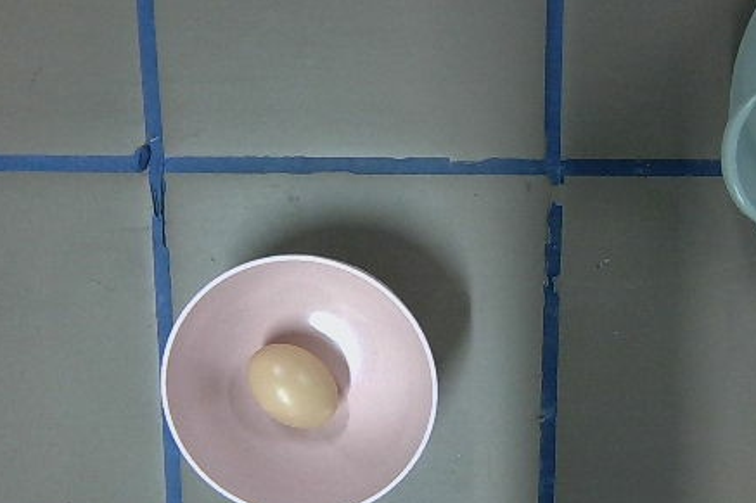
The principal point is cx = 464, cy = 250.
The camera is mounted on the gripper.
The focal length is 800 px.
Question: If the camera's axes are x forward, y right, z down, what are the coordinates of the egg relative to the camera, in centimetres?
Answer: (47.8, -10.2, 8.0)

